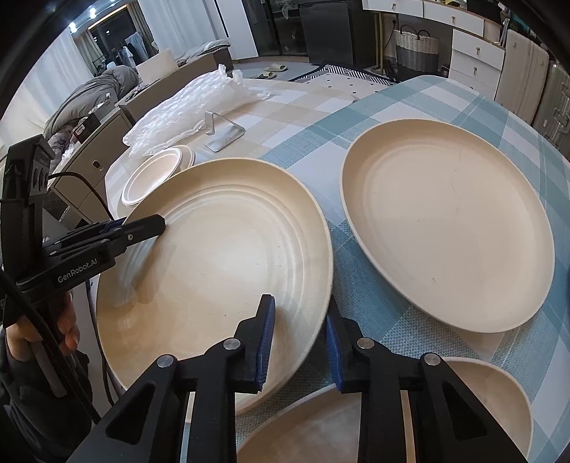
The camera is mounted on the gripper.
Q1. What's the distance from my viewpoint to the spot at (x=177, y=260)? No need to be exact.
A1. about 18 cm

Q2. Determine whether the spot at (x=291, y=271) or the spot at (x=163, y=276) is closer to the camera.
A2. the spot at (x=291, y=271)

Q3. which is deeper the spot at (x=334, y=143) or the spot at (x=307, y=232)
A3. the spot at (x=334, y=143)

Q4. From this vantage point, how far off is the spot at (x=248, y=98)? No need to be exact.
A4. about 53 cm

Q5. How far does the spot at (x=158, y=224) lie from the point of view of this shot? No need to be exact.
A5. about 19 cm

